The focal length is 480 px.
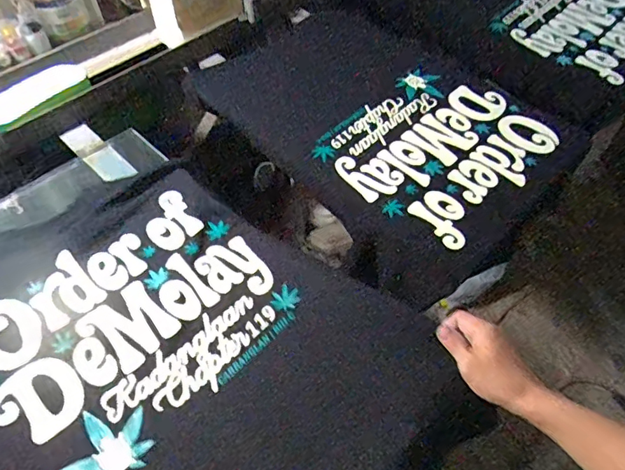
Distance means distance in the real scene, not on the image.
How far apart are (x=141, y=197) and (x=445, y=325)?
0.50 m

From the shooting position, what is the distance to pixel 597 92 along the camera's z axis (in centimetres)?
94.9

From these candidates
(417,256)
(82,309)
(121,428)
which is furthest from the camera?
(417,256)

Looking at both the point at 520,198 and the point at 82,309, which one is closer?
the point at 82,309

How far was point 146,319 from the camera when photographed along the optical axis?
2.060ft

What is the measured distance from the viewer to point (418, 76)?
35.63 inches

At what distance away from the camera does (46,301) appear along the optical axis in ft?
2.13

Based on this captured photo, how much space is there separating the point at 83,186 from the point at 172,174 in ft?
0.46

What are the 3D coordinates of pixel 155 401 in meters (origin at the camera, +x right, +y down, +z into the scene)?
(-0.183, 0.195, 0.562)

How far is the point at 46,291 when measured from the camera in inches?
25.95

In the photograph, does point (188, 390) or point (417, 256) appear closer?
point (188, 390)

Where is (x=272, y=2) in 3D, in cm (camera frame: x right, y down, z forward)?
(-8.7, -51.3, 107.3)

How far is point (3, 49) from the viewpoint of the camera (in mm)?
899

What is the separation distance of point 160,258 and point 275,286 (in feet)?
0.57

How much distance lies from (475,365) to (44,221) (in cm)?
64.0

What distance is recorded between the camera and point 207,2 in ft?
3.18

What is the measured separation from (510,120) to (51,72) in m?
0.84

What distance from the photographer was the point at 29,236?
71.6 centimetres

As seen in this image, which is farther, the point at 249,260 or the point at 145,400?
the point at 249,260

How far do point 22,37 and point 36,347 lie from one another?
2.048 feet

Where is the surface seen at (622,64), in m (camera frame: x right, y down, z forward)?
(0.613, -0.337, 0.933)

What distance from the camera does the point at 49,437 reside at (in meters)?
0.54

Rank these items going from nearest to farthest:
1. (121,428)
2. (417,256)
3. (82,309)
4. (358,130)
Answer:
(121,428) → (82,309) → (417,256) → (358,130)
